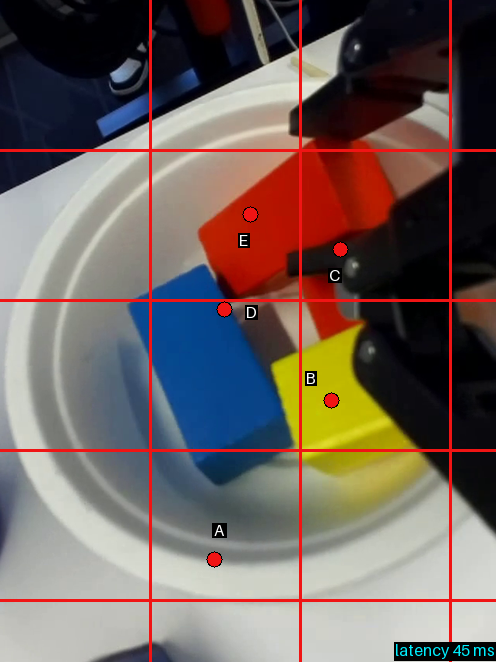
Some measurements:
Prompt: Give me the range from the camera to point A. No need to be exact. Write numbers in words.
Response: Fourteen centimetres.

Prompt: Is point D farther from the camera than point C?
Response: Yes.

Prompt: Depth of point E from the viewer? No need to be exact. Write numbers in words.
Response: Eighteen centimetres.

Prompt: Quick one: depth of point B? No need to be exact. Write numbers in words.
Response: Fifteen centimetres.

